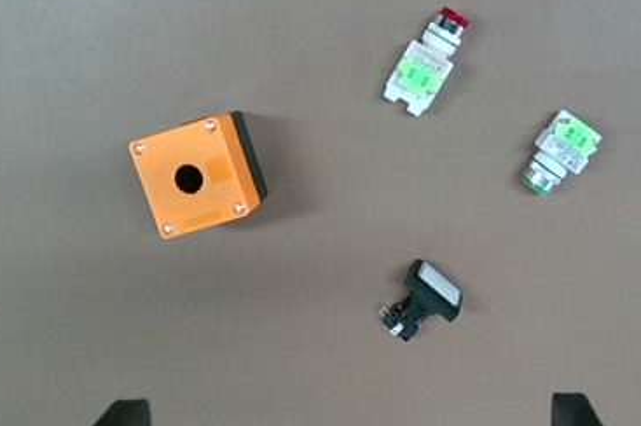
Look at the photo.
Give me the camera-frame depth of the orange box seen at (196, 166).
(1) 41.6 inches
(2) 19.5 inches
(2)
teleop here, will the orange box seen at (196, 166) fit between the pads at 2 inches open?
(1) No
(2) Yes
(1)
